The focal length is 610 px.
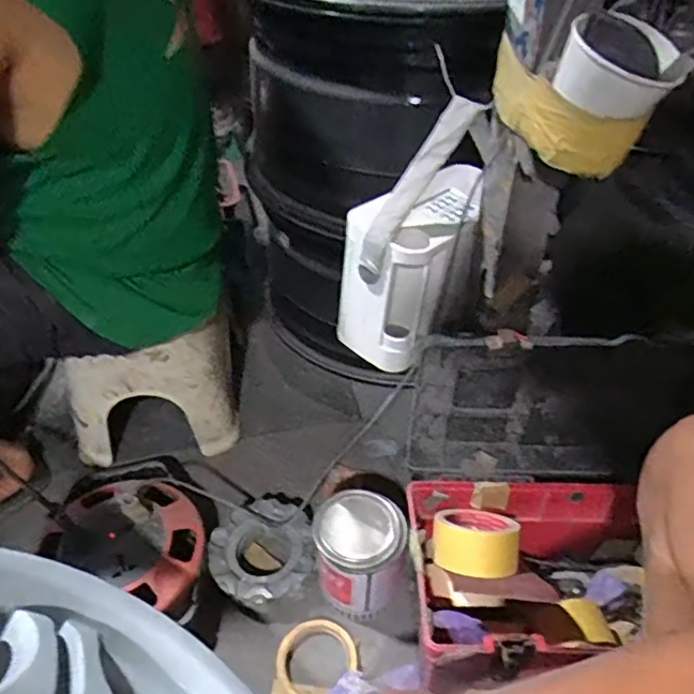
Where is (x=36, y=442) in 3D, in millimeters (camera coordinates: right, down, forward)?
(-469, 145, 927)

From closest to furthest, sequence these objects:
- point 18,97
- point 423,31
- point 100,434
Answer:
point 18,97, point 423,31, point 100,434

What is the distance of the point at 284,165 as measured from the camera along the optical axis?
840 mm

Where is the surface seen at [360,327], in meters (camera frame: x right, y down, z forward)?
(0.014, -0.021, 0.643)

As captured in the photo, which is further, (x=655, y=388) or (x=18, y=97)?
(x=655, y=388)

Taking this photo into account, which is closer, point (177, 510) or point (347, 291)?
point (347, 291)

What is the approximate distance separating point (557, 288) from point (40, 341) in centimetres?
111.1

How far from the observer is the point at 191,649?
1.859 feet

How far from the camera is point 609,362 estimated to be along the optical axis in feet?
2.056

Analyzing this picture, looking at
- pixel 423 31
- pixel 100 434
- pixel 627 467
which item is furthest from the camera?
pixel 100 434

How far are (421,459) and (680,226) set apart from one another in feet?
2.397

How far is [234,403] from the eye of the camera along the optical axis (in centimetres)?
94.5

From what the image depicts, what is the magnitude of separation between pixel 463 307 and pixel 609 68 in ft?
0.882

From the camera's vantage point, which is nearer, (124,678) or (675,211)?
(124,678)

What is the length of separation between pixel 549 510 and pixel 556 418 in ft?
0.426

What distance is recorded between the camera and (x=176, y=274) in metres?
0.710

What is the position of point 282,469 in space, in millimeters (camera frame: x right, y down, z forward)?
(-96, 182, 907)

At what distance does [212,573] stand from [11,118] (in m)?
0.534

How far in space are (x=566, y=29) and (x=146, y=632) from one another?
1.939 ft

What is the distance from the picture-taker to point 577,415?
0.683 m

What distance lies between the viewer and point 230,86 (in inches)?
53.83

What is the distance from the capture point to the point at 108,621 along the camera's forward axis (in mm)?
546

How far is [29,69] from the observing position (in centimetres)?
48.7
